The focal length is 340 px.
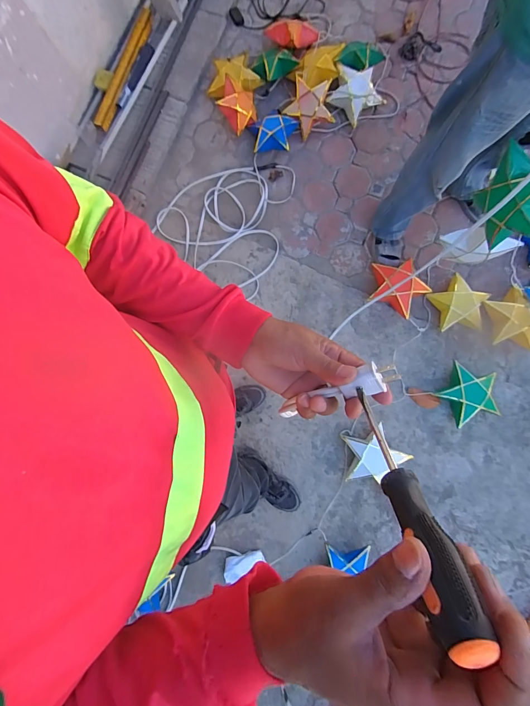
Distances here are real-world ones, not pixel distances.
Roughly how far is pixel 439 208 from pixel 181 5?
1.657 meters

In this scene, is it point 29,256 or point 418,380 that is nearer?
point 29,256

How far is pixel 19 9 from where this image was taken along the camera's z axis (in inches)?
47.19

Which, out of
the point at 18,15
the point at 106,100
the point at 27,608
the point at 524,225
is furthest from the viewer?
the point at 106,100

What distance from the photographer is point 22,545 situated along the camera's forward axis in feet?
0.556

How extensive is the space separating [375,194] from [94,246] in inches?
60.72

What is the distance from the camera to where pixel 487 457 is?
4.515ft

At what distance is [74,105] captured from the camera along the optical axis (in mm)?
1554

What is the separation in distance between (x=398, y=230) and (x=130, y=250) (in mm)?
1333

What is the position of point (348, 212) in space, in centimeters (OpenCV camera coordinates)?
(38.6, -65.0, 155.8)

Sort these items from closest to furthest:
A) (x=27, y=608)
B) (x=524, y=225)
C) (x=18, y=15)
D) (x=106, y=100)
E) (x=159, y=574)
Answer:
(x=27, y=608) → (x=159, y=574) → (x=524, y=225) → (x=18, y=15) → (x=106, y=100)

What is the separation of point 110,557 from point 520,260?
182.5 cm

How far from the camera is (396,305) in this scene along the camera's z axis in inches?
56.43

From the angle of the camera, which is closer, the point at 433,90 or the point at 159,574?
the point at 159,574

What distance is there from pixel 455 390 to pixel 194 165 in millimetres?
1565

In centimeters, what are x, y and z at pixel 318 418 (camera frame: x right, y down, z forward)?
(23.4, 28.5, 146.1)

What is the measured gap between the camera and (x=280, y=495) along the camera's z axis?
4.268ft

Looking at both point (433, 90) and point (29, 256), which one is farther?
point (433, 90)

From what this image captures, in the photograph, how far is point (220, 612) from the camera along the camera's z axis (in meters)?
0.239

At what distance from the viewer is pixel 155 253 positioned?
1.140 feet

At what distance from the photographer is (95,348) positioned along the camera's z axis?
0.690 feet

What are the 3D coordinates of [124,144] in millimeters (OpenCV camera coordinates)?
(-687, -1020, 1646)

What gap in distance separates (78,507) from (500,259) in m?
1.726
